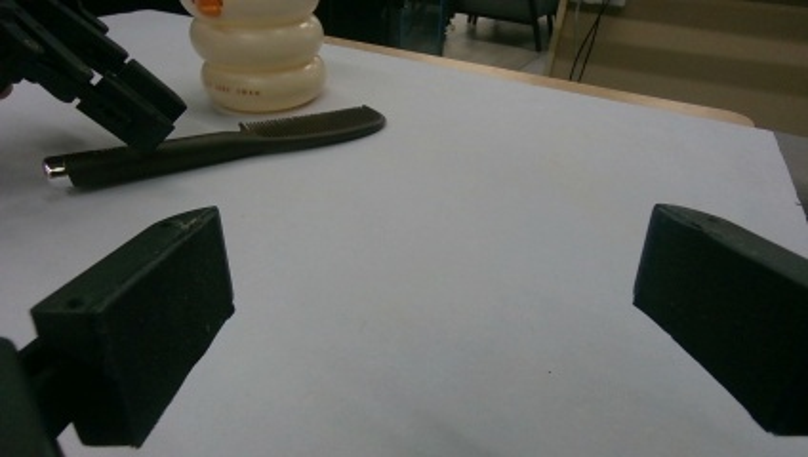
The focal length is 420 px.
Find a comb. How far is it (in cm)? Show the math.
Pixel: (229, 143)
Opposite edges: (47, 176), (383, 118)
Apparent span = √((383 − 47)² + (176 − 118)²) = 341 px
Actual span ≈ 20.9 cm
Distance = focal length × actual span / apparent span = 420 × 20.9 / 341 = 25.7 cm
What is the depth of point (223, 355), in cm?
15.7
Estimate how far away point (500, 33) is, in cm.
353.1
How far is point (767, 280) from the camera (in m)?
0.065
